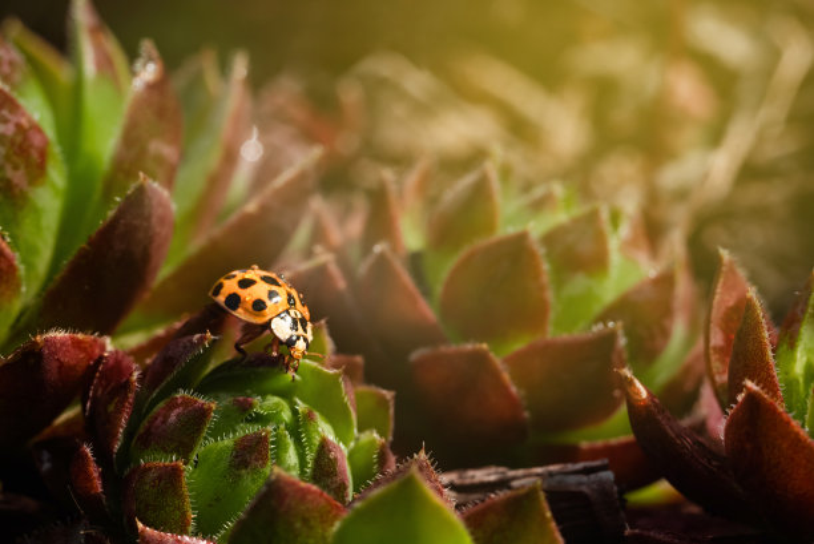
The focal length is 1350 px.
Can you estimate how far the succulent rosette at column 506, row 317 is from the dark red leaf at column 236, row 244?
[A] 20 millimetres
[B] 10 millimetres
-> A
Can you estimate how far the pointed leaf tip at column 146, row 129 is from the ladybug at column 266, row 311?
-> 18 millimetres
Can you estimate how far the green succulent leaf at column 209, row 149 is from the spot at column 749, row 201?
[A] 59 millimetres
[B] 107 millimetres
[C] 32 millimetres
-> A
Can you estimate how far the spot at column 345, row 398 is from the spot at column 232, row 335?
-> 10 millimetres
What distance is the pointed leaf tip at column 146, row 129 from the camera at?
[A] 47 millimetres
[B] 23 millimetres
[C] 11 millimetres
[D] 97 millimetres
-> D
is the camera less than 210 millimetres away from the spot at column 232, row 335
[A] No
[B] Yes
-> B
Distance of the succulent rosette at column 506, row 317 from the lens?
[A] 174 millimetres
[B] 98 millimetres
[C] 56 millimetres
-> B
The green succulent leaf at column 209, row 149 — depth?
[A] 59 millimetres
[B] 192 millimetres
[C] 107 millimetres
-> C
